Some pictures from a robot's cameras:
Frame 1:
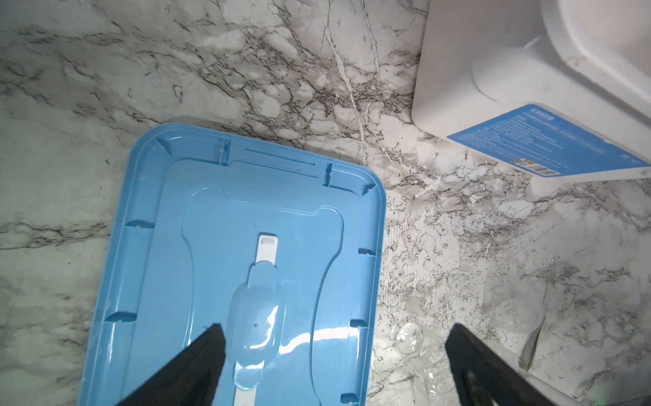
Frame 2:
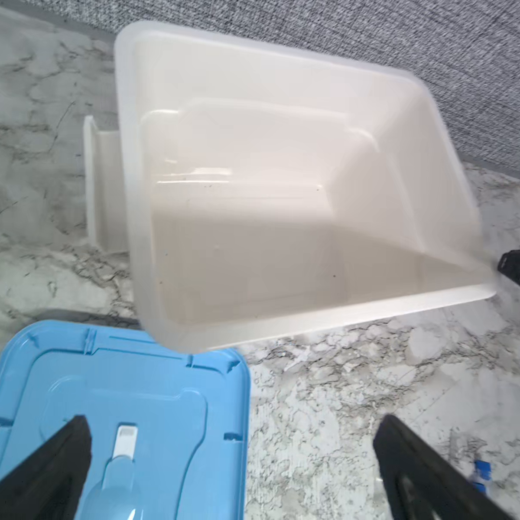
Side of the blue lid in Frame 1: left.
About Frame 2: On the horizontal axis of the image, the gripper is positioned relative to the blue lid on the right.
